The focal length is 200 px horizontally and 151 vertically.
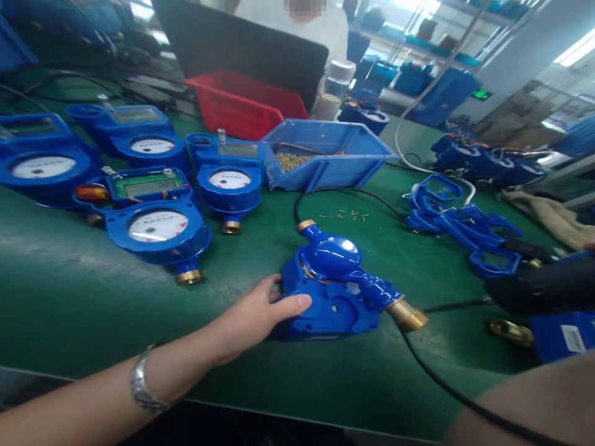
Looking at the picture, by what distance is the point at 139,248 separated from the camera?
19.7 centimetres

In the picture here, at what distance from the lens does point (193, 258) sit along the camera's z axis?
26.4cm

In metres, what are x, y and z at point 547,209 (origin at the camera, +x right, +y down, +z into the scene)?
(0.731, -0.051, 0.551)

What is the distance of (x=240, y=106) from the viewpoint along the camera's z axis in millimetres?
416

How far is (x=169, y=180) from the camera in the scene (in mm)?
246

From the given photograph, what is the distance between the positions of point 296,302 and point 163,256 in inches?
7.00

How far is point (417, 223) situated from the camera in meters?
0.39

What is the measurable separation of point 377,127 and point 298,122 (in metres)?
0.31

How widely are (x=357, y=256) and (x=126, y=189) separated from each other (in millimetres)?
287

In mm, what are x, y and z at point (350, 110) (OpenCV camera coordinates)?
(159, -445, 580)

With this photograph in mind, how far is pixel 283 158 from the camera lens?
0.45 m

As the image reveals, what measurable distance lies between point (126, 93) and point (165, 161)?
437mm

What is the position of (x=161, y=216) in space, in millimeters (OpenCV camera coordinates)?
(-157, -11, 233)

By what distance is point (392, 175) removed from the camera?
0.57m

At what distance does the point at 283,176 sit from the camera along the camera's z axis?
14.12 inches

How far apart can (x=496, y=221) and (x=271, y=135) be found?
60.2cm

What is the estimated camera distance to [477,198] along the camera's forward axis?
24.73 inches
